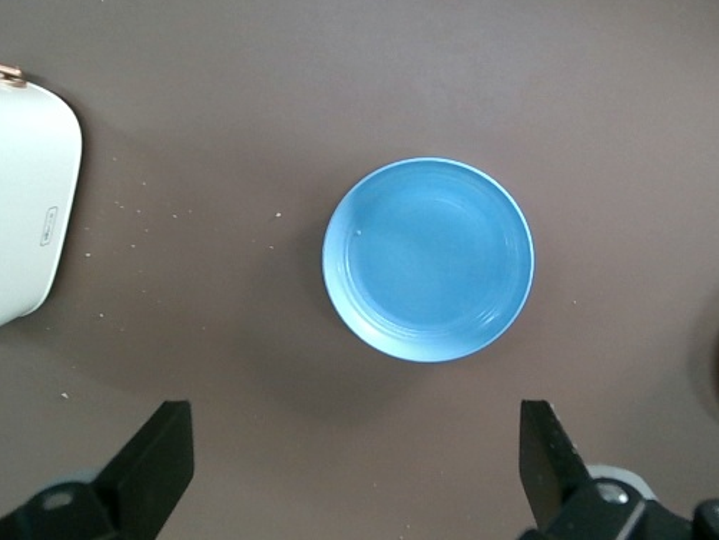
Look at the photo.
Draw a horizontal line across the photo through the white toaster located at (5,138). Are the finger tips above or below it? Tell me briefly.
The finger tips appear below the white toaster located at (5,138) in the photo.
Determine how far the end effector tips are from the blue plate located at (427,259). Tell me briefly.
0.379 m from the fingertips.
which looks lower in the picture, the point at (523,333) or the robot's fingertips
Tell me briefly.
In the picture, the robot's fingertips appear lower than the point at (523,333).
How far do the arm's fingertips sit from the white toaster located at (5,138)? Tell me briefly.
It measures 0.404 m.
